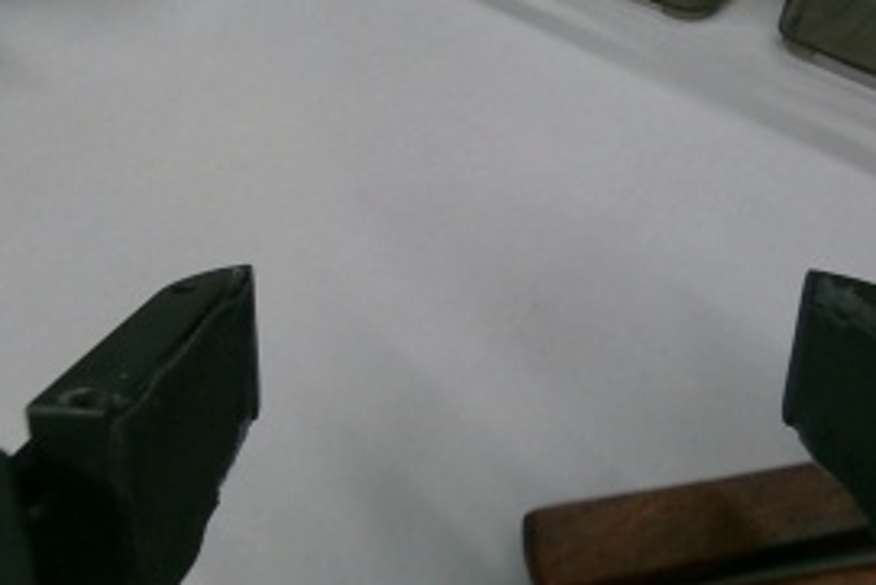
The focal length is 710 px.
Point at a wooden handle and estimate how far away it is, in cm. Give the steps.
Pixel: (664, 538)
Edge pixels: (688, 487), (703, 579)
Size in the image = √((703 − 688)² + (579 − 487)²) = 93 px
True size ≈ 1.4 cm
Distance from the camera = focal length × true size / size in the image = 710 × 1.4 / 93 = 10.7 cm
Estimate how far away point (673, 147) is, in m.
0.184
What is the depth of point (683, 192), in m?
0.174
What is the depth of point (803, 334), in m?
0.092
